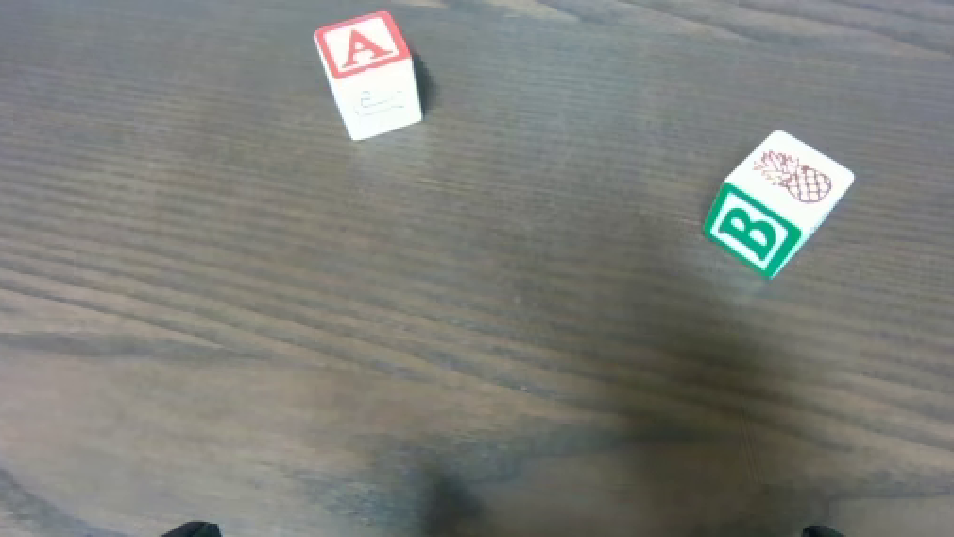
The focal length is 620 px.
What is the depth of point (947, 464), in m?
0.18
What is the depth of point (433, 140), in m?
0.24
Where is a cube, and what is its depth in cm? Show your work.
Location: (784, 188)
Edges: (735, 170), (814, 231)
Size in the image = √((814 − 735)² + (231 − 170)²) = 100 px
Actual size ≈ 3.1 cm
Distance from the camera = focal length × actual size ÷ size in the image = 620 × 3.1 ÷ 100 = 19.2 cm
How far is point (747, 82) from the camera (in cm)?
25.4
